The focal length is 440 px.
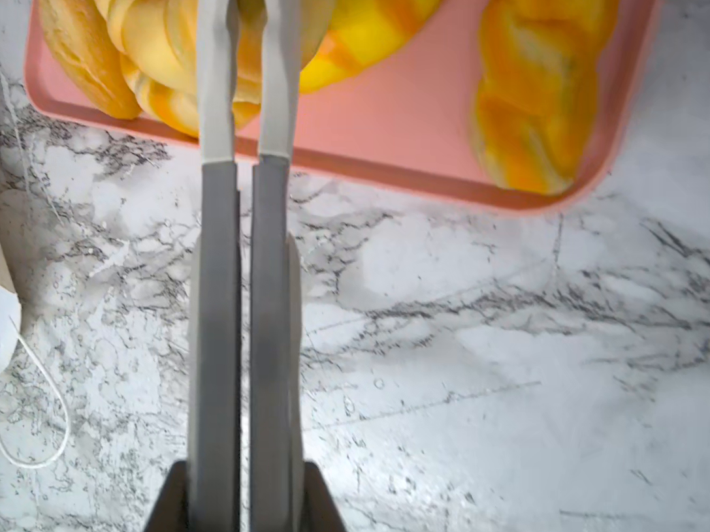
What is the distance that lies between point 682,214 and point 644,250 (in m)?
0.019

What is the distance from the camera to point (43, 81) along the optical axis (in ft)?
0.954

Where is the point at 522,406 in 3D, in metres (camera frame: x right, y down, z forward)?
(0.076, 0.063, 0.240)

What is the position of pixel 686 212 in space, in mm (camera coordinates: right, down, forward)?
(132, -22, 219)

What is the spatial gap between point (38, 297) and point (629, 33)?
0.404m

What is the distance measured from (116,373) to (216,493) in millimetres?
286

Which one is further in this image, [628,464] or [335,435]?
[335,435]

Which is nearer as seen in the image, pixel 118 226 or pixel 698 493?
pixel 698 493

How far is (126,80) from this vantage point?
227 mm

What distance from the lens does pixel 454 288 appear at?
242 mm

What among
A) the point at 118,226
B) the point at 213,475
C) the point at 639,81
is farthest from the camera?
the point at 118,226

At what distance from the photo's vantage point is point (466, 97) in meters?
0.229

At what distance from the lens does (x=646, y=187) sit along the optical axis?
22.1 centimetres

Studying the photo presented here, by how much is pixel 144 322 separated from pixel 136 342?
17 millimetres

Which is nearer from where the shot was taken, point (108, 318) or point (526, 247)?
point (526, 247)

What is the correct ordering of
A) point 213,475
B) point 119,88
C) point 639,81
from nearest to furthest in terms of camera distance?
point 213,475
point 639,81
point 119,88

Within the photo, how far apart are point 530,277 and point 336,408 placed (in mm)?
121

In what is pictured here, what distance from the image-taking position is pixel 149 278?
0.941 ft

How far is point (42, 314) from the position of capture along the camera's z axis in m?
0.316

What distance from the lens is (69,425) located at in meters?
0.316

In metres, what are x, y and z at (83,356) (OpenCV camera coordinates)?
(-0.211, 0.067, 0.308)

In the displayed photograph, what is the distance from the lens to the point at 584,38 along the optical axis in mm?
192

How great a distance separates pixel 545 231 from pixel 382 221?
7.4cm
